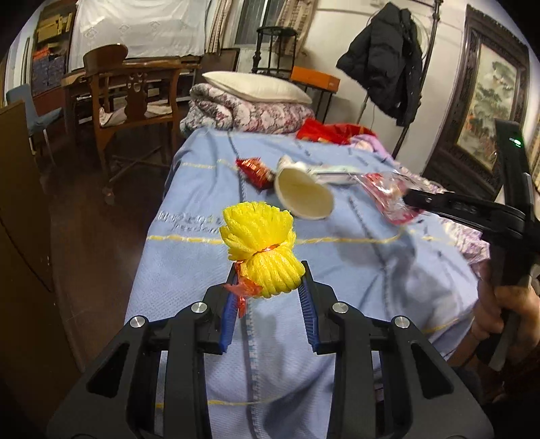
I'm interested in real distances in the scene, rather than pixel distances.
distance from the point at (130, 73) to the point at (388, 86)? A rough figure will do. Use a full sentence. The distance from the point at (130, 73) to the point at (388, 86) is 113 centimeters.
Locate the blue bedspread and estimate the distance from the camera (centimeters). (354, 270), 20 centimeters
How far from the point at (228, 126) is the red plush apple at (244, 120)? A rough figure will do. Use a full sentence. I can't answer that: there isn't a red plush apple in the photo.
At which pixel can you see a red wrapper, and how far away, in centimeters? (255, 169), 29 centimeters
